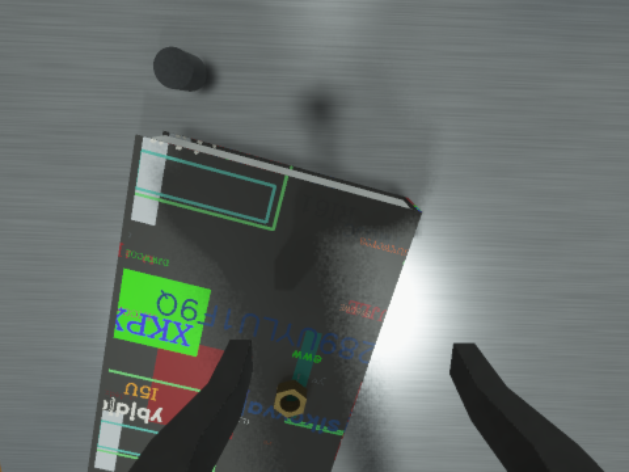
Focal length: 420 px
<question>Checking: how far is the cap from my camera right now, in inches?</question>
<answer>The distance between the lens and the cap is 7.6 inches.</answer>
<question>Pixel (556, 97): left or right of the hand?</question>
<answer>To line up with pixel (556, 97), the gripper must shift right.</answer>
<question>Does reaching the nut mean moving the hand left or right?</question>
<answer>The nut lies to the gripper's left.</answer>
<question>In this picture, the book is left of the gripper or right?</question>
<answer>Aligning the TCP with the book requires a shift to the left.</answer>
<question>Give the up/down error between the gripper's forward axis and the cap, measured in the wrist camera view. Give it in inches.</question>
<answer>Looking through the wrist camera, the vertical separation between the gripper's forward line and the cap is 4.6 inches up.</answer>
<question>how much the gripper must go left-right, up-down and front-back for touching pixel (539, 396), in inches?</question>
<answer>The three-part move needed to put the fingertips on pixel (539, 396) is 5.1 inches right, 3.2 inches down and 2.9 inches forward.</answer>
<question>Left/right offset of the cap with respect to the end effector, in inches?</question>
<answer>The left/right gap between the gripper fingers and the cap measures 3.1 inches left.</answer>
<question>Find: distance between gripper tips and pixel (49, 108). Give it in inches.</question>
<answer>From the end effector fingertips to pixel (49, 108) it is 7.9 inches.</answer>
